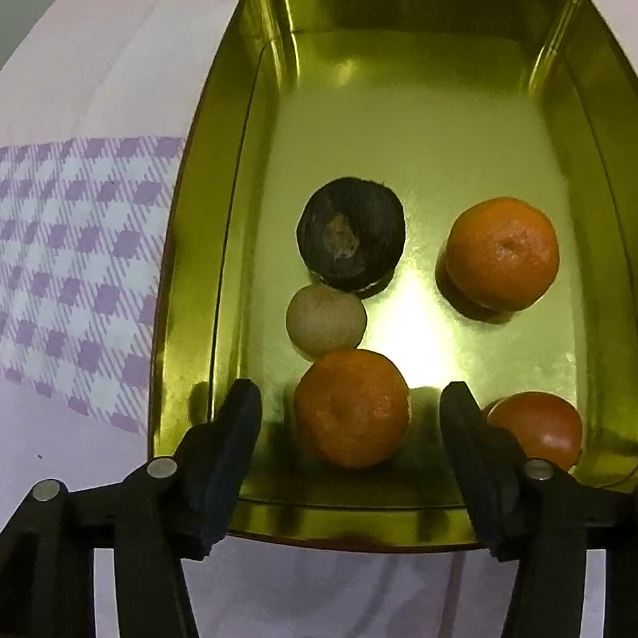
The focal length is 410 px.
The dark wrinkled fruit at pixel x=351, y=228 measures 37 mm across.
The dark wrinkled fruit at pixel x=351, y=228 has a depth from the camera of 135 mm.
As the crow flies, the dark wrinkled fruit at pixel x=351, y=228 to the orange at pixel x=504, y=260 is 51 mm.
